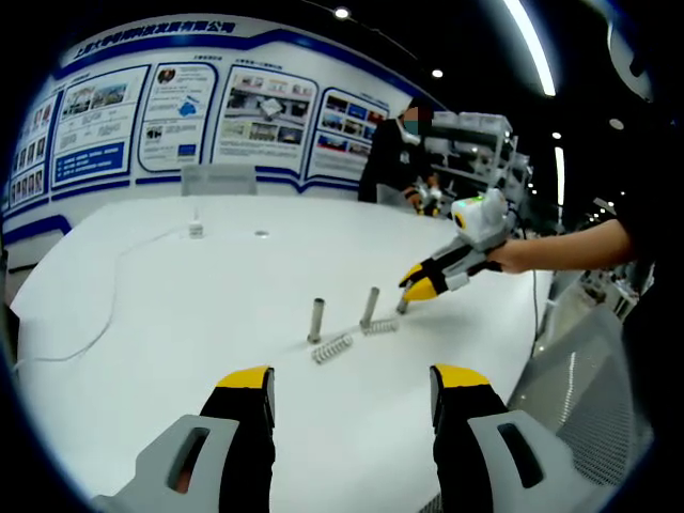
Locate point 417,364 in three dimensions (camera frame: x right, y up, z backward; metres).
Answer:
(0.084, -0.127, -0.249)

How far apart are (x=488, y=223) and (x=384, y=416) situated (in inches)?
10.21

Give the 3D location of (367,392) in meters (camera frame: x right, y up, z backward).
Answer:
(0.019, -0.133, -0.202)

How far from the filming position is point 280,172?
211.8cm

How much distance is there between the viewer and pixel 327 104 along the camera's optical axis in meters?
2.00

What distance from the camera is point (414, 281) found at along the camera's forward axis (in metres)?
0.34

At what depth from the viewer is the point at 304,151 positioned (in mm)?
2140

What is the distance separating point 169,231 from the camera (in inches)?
17.37

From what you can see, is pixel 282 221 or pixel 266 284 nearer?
pixel 266 284

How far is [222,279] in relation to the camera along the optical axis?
327 mm

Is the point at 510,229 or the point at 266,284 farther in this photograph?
the point at 266,284

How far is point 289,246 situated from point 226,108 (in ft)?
6.38

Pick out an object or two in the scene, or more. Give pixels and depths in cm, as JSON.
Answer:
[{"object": "pins", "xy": [317, 319], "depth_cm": 24.1}, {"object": "person", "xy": [395, 150], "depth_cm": 140.2}]

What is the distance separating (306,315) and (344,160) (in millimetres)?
2491

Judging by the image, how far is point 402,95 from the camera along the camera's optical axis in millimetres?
2403

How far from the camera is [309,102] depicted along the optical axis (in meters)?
1.89

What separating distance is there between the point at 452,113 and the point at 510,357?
2.84 metres

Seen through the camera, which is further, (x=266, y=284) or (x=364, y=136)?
(x=364, y=136)
